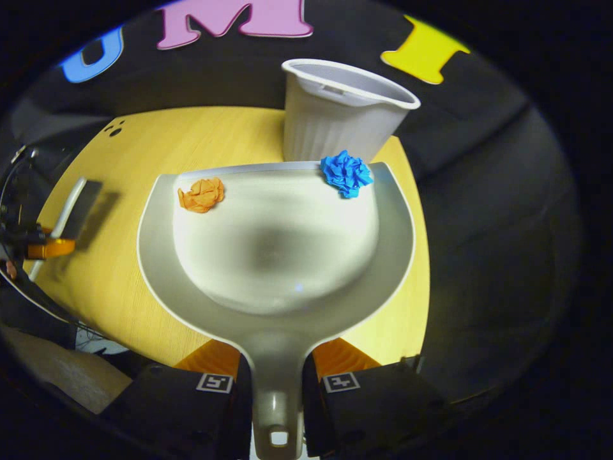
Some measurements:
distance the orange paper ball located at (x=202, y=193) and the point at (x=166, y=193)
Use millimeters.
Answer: 38 mm
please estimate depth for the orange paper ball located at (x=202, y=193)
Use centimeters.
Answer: 16.4 cm
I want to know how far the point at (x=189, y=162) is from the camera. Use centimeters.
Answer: 27.1 cm
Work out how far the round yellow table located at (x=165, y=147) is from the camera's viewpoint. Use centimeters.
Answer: 27.7 cm
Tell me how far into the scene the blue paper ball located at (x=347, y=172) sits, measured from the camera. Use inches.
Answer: 6.7 in
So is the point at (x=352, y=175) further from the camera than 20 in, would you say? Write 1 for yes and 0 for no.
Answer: 0
